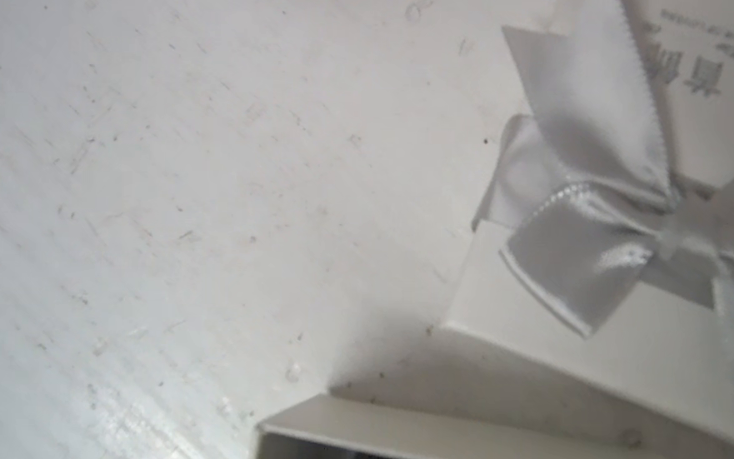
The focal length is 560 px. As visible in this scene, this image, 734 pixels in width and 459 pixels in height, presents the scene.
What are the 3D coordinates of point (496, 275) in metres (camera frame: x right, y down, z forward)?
(0.023, 0.007, 0.095)

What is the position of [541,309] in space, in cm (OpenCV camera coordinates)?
(3.0, 1.3, 9.1)

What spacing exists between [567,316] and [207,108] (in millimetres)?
96

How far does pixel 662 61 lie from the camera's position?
9.4cm

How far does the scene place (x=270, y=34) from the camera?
140mm

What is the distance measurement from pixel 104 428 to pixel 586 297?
0.356ft

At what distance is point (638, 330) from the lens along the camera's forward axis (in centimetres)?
8.7

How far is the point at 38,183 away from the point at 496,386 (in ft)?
0.380

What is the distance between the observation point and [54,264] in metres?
0.144

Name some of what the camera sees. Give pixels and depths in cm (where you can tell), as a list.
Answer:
- lid (664,246): 8.4 cm
- white jewelry box (481,446)

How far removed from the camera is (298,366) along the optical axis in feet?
0.418

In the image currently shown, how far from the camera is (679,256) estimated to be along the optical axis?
84 millimetres

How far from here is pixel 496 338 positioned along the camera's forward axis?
94 mm

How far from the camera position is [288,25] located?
140mm

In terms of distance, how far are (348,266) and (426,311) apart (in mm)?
20

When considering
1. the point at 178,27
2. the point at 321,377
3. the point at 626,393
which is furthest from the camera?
the point at 178,27

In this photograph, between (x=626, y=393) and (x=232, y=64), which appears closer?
(x=626, y=393)

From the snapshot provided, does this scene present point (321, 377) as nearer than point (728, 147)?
No
